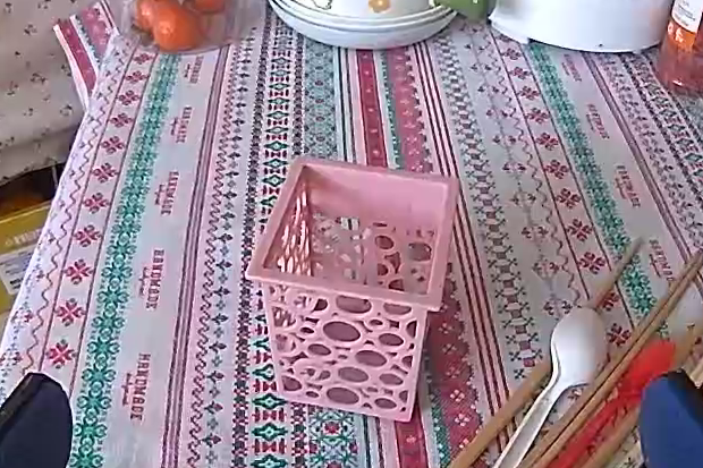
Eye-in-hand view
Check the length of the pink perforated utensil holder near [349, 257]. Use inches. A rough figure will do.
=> 5 in
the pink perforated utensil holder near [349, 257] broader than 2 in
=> yes
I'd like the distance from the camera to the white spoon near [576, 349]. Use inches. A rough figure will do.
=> 14 in
